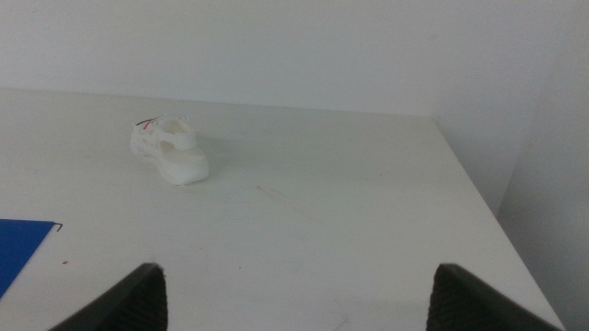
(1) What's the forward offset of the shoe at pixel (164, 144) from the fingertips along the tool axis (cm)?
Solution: 33.0 cm
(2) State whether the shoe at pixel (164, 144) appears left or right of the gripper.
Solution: left
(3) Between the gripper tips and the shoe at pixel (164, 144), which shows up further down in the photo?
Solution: the gripper tips
